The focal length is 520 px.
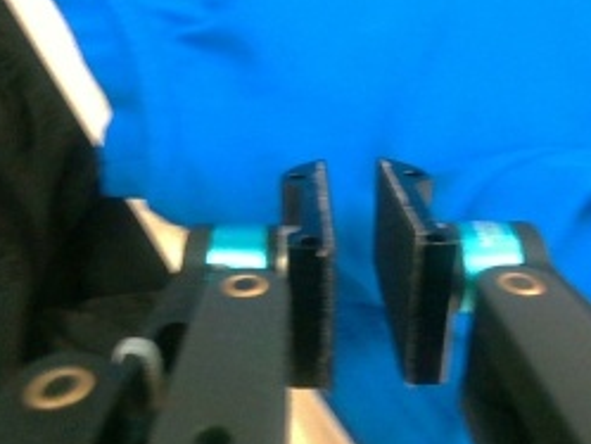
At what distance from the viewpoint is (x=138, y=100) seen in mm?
169

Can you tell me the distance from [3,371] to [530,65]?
0.27m

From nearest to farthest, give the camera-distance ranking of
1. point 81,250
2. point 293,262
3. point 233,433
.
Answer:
point 233,433 < point 293,262 < point 81,250

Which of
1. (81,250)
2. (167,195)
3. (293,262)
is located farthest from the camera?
(81,250)

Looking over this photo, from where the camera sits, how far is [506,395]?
6.8cm

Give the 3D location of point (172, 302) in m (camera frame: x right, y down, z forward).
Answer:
(-0.018, 0.011, 0.074)

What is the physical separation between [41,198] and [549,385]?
1.024 ft

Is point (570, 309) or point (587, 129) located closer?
point (570, 309)

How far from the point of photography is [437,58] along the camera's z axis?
16.9 cm

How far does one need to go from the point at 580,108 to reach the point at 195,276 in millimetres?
146

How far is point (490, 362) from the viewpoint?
71 millimetres

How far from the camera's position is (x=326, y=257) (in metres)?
0.08

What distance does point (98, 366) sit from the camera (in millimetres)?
56

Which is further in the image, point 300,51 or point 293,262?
point 300,51

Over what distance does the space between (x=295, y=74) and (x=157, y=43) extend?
4.9cm

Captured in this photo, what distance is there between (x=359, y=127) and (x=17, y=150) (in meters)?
0.24

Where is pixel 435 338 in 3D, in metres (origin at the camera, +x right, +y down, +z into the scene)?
(0.024, 0.020, 0.087)

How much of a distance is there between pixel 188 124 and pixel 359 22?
0.07m

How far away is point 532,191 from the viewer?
0.15 meters

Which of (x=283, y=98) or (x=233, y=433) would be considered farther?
(x=283, y=98)

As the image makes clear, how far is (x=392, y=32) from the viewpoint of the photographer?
0.556 feet

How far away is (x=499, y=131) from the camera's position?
16.5 cm

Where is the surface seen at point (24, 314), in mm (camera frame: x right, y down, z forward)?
(-142, 48, 271)
